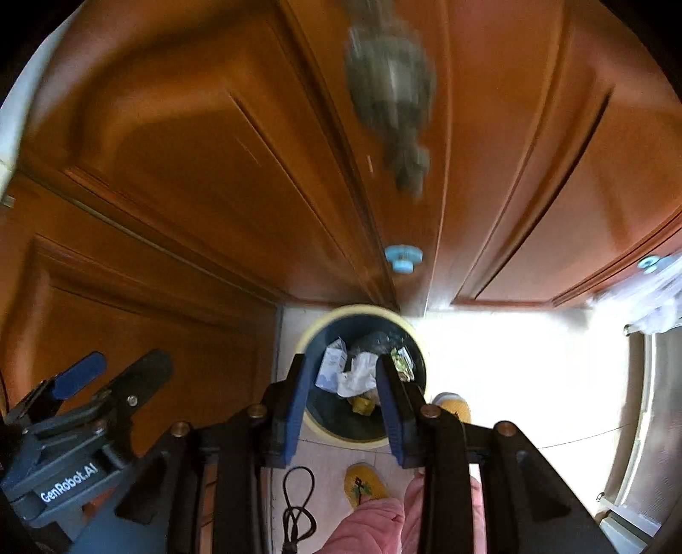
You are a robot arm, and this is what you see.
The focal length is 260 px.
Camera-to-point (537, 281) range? 34.7 cm
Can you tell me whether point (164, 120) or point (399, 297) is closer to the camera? point (164, 120)
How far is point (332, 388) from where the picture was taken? 49.8 cm
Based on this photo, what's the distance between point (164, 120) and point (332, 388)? 49.9 cm
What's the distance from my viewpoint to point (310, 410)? 41.2 cm
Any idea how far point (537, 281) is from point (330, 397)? 45.9 cm
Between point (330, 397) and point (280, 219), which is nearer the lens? point (280, 219)
